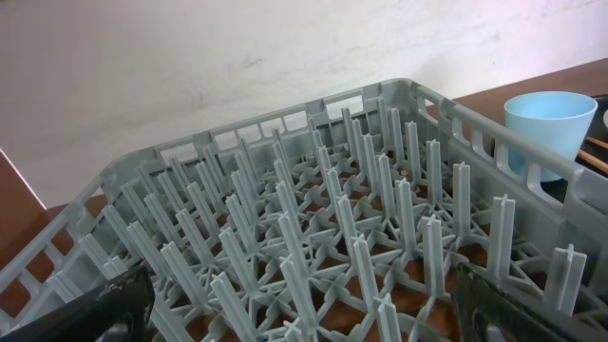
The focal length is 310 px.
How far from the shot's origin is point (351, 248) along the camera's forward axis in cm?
30.4

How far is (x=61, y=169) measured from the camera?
2.044 feet

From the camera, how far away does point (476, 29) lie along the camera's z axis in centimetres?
56.3

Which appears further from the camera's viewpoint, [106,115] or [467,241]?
[106,115]

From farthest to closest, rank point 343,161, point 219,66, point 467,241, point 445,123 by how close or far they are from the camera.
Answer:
point 219,66, point 343,161, point 445,123, point 467,241

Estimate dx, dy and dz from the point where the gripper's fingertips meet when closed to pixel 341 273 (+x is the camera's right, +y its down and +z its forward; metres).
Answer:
(0.037, 0.064, 0.203)

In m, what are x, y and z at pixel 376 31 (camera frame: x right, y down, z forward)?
(0.130, -0.253, 0.553)

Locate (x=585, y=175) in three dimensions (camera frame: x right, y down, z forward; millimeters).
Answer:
(194, 2, 211)

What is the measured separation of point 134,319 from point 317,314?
20.3cm

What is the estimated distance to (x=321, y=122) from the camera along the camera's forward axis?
50.8cm

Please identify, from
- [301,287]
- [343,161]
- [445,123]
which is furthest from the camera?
[343,161]

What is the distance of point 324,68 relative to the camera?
0.576m

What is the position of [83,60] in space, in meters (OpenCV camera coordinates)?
(-0.391, -0.197, 0.539)

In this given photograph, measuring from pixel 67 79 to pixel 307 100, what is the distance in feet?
1.428

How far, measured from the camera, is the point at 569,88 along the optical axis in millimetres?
536

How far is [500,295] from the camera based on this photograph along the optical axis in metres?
0.073

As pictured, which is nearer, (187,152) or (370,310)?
(370,310)

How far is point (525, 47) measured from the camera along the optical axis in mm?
588

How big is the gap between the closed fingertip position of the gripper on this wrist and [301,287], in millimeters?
151

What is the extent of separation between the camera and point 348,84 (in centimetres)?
59.3

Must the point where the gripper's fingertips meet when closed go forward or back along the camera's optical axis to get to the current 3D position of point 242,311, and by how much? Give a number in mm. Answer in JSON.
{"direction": "forward", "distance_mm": 149}

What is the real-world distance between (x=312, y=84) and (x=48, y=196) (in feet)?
1.976

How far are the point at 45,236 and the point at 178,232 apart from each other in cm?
14.1

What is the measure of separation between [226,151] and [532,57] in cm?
61.3

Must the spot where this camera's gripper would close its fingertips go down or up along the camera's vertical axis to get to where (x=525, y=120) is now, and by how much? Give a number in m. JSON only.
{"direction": "up", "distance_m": 0.087}

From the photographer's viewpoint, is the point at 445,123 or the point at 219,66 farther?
the point at 219,66

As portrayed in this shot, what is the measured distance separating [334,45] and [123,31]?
1.205 ft
